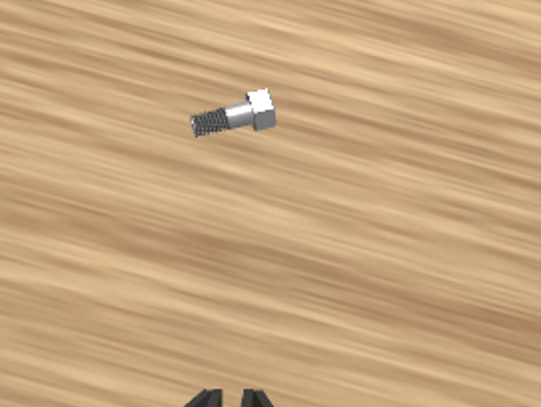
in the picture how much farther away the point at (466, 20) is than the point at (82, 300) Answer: Roughly 4.1 centimetres farther from the camera.
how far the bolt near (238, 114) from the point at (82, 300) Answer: Around 7.7 centimetres, point to point.
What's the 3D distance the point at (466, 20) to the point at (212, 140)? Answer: I'd say 10.6 centimetres.
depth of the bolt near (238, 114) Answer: It's 19.4 centimetres away.
